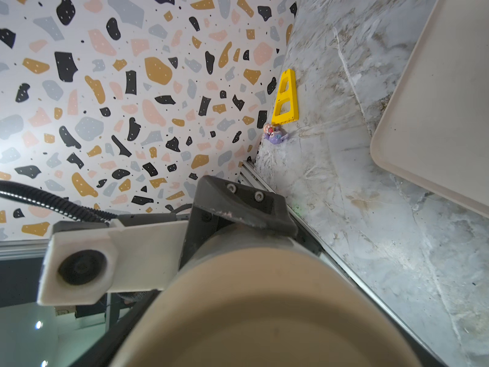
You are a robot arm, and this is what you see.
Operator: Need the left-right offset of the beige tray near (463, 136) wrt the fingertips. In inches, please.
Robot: right: 9.4 inches
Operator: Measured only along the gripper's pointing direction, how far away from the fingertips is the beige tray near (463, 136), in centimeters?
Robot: 17.4 centimeters
